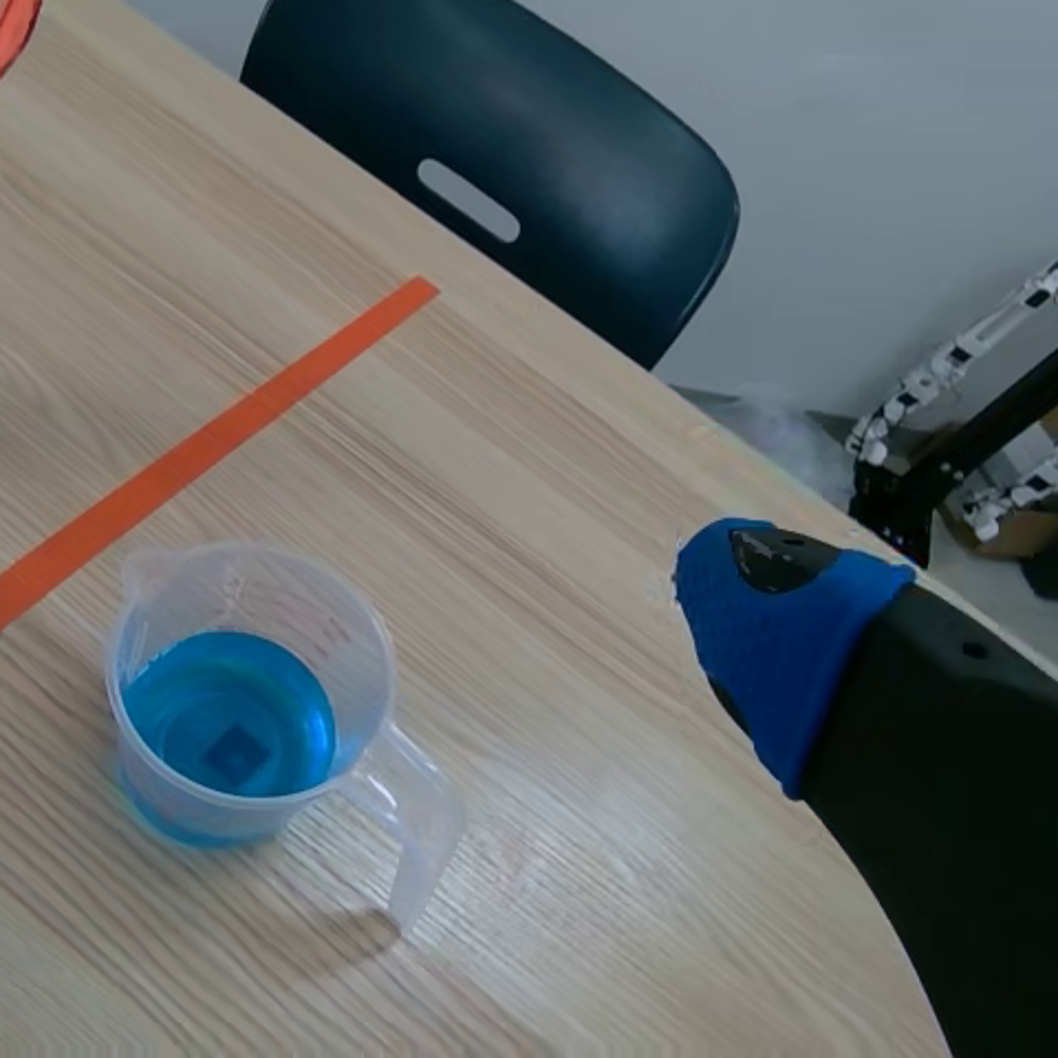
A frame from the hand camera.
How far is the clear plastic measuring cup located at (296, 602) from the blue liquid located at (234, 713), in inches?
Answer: 2.1
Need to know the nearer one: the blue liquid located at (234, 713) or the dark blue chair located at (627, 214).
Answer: blue liquid
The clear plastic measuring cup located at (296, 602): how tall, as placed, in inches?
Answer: 3.3
